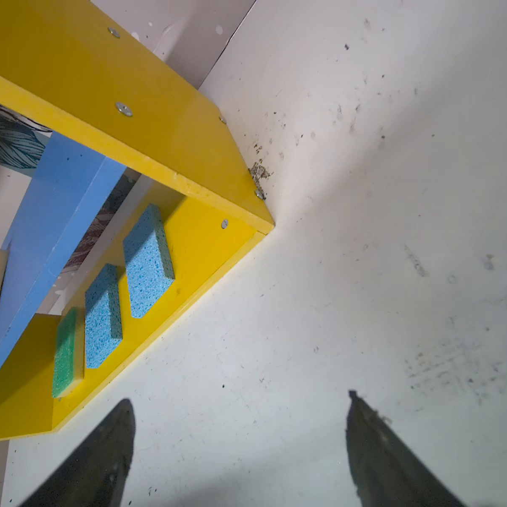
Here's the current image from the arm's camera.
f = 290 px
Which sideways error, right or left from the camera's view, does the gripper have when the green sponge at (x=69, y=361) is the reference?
right

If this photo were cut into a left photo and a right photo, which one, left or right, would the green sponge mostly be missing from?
right

